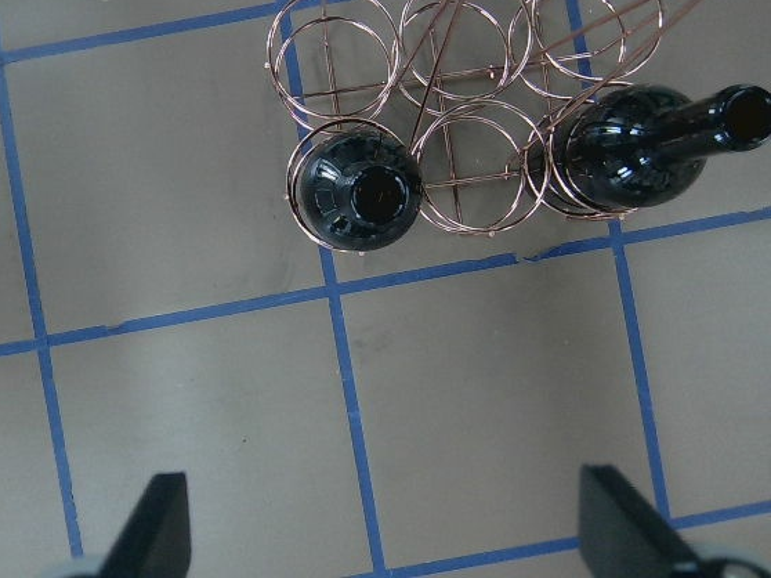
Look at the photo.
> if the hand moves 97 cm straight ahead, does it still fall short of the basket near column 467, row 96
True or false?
false
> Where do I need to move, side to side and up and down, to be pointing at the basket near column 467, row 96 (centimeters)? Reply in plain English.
It needs 9.9 cm to the right and 14.0 cm up.
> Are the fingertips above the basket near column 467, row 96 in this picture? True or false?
False.
